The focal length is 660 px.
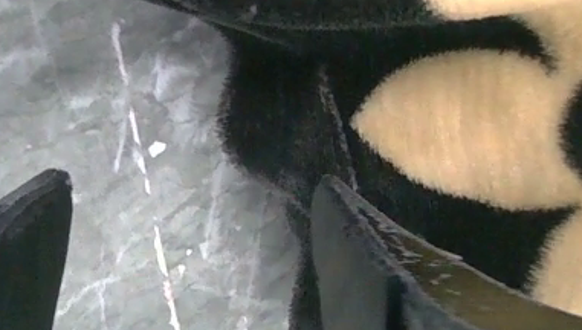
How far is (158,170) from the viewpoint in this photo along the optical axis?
0.317 metres

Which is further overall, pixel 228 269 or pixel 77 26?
pixel 228 269

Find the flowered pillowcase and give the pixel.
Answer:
(518,26)

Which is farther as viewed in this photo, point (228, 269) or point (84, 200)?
point (228, 269)

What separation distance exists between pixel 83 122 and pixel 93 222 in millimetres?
46

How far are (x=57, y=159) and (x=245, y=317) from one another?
127mm

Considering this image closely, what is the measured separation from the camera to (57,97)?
289mm

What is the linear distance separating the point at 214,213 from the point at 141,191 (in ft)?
0.134

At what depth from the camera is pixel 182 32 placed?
1.048ft

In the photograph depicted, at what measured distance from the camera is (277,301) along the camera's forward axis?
0.356 meters

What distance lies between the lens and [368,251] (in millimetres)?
99

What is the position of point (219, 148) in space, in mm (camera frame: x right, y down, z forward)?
(-37, -8, 334)

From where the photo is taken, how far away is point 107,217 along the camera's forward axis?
0.304m

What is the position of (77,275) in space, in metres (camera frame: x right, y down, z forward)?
(-0.098, 0.051, 0.298)

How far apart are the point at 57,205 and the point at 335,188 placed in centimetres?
5.7

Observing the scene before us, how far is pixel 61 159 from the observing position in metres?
0.291

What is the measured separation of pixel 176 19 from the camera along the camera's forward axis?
31.7 centimetres
